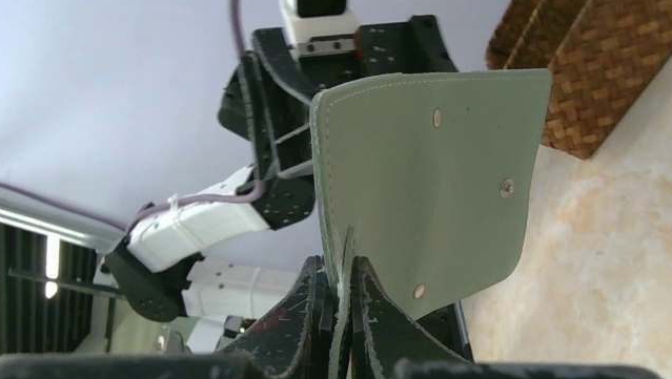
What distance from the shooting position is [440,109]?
6.54 inches

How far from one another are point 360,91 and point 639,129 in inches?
11.90

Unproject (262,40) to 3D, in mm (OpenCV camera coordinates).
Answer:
(-48, -98, 304)

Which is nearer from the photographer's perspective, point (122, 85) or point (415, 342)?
point (415, 342)

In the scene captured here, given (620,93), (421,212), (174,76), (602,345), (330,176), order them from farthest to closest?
(174,76) > (620,93) > (602,345) > (421,212) > (330,176)

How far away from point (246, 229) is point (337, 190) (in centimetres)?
36.6

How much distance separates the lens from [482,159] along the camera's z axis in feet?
0.624

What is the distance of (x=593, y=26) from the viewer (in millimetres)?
319

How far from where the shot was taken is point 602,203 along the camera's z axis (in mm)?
353

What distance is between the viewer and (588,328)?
32.3 centimetres

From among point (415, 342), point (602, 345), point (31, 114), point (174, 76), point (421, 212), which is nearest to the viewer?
point (415, 342)

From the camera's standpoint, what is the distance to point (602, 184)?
1.185 feet

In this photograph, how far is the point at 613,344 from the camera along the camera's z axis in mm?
293

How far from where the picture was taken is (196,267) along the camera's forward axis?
1.921ft

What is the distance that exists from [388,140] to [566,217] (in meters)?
0.318

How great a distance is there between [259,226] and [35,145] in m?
0.641

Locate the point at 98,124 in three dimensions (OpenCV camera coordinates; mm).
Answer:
(-429, -118, 840)

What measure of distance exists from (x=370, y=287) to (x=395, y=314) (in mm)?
18

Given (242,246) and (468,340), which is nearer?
(468,340)

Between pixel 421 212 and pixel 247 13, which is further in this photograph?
pixel 247 13

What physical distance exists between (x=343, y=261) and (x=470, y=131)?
0.086 m

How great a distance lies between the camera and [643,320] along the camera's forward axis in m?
0.276

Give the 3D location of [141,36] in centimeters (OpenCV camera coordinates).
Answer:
(-31.8, -25.1, 76.2)
